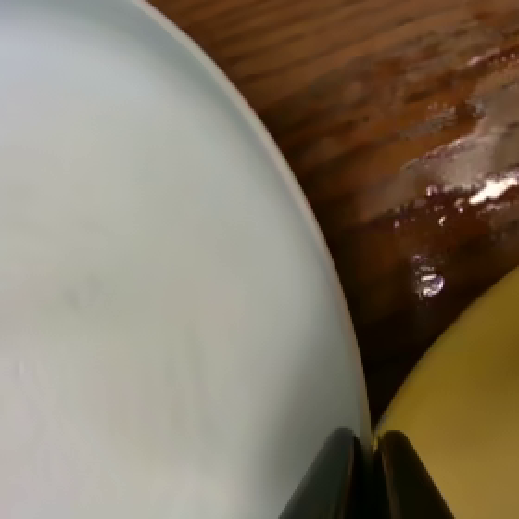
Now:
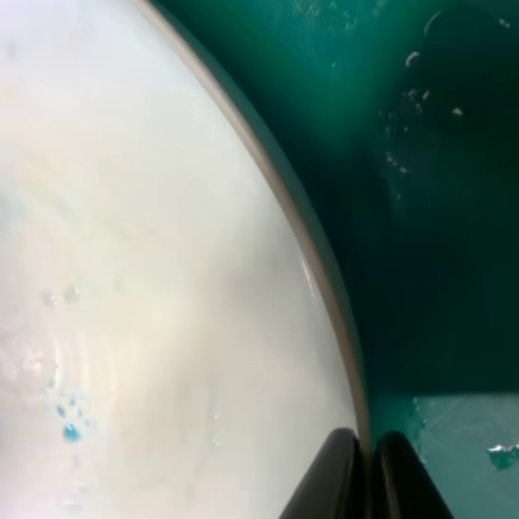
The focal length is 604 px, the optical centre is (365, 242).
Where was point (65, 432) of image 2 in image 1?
out of view
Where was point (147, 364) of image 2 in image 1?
out of view
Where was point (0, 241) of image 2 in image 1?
out of view
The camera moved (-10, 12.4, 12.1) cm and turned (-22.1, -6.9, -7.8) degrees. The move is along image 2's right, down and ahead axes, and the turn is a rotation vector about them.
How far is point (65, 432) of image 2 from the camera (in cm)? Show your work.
Same point in image 1: out of view, so can't triangulate
Depth ~ 13.9 cm
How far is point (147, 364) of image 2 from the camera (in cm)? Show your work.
Same point in image 1: out of view, so can't triangulate
Depth ~ 12.5 cm
